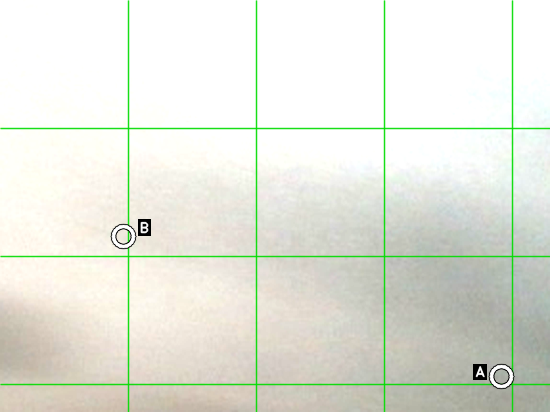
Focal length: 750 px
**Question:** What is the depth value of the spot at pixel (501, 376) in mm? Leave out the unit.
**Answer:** 306

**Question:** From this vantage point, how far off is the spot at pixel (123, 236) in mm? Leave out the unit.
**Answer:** 252

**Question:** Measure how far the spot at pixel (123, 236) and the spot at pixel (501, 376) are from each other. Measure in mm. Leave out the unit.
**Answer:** 161

